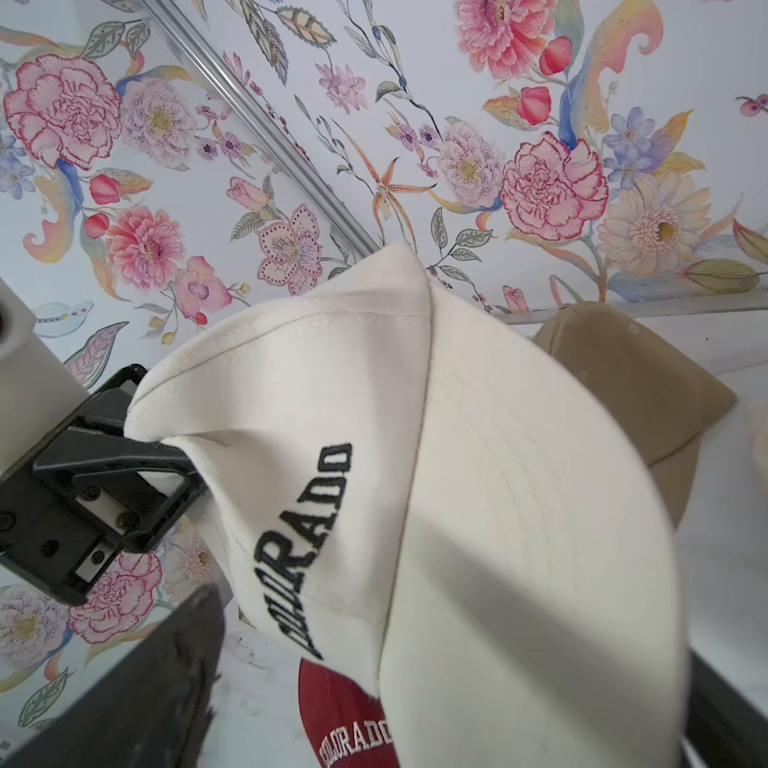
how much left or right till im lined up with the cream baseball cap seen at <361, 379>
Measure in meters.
Left 0.015 meters
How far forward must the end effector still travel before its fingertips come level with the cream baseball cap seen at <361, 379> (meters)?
Around 0.048 meters
